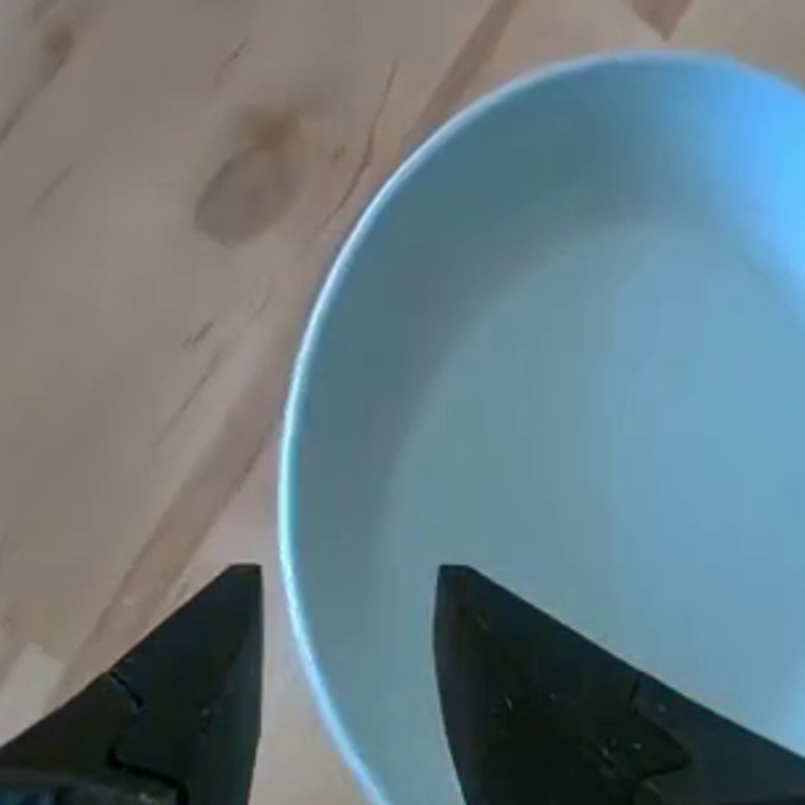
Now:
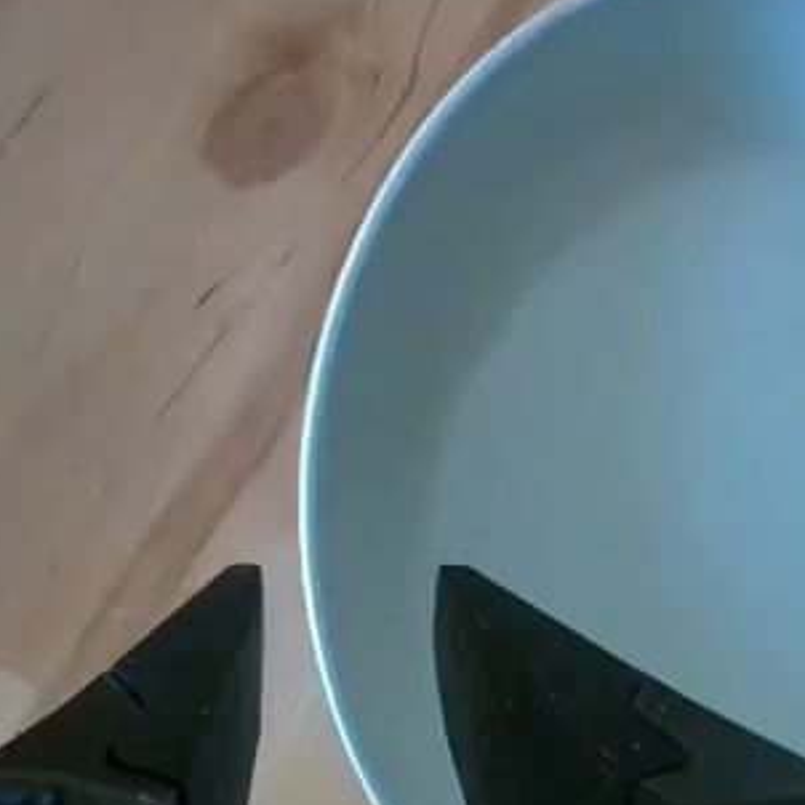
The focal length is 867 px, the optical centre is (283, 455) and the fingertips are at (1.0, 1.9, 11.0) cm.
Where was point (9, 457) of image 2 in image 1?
[37, 470]
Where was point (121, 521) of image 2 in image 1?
[131, 521]
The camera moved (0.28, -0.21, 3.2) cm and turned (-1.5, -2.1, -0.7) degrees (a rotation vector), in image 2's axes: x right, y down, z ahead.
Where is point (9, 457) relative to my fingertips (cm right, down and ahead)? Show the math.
In image 1: (37, 470)
Lens distortion: small
Without the rotation = (37, 470) rotated by (1.5, 2.1, 0.7) degrees = (71, 444)
Disparity in x = 71 - 9 = 62 px
Pixels from centre = 71 - 283 = -212 px
Depth = (focal length × move right - pixels from centre × move ahead) / disparity = (867 × 0.28 - (-212) × 3.2) / 62 = (242.76 - (-678.4)) / 62 = 921.16 / 62 = 14.9 cm
Right of the camera = (x - centre x) × depth / focal length = (9 - 283) × 14.9 / 867 = -4.7 cm
Down from the camera = (y - centre y) × depth / focal length = (457 - 455) × 14.9 / 867 = 0.0 cm
Offset = (right, down, depth) - fingertips = (-4.7, 0.0, 14.9) - (1.0, 1.9, 11.0) = (-5.7, -1.9, 3.9) cm
Would the fingertips close on that exact spot? no
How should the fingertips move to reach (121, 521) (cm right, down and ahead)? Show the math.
In image 1: (131, 521)
Lens distortion: small
Without the rotation = (131, 521) rotated by (1.5, 2.1, 0.7) degrees = (163, 496)
Disparity in x = 163 - 121 = 42 px
Pixels from centre = 163 - 283 = -120 px
Depth = (focal length × move right - pixels from centre × move ahead) / disparity = (867 × 0.28 - (-120) × 3.2) / 42 = (242.76 - (-384)) / 42 = 626.76 / 42 = 14.9 cm
Right of the camera = (x - centre x) × depth / focal length = (121 - 283) × 14.9 / 867 = -2.8 cm
Down from the camera = (y - centre y) × depth / focal length = (521 - 455) × 14.9 / 867 = 1.1 cm
Offset = (right, down, depth) - fingertips = (-2.8, 1.1, 14.9) - (1.0, 1.9, 11.0) = (-3.8, -0.8, 3.9) cm
Would the fingertips close on that exact spot? no
